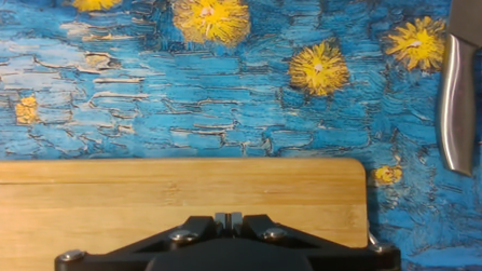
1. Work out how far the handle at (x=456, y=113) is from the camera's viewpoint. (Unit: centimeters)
Approximately 42.0 cm.
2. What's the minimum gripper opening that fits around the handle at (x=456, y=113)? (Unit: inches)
roughly 1.2 in
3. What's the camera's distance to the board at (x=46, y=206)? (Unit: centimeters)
Looks like 40.4 cm.
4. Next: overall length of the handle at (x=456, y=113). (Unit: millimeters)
Around 112 mm long.
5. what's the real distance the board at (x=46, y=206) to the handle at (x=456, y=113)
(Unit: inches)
About 13.9 in apart.
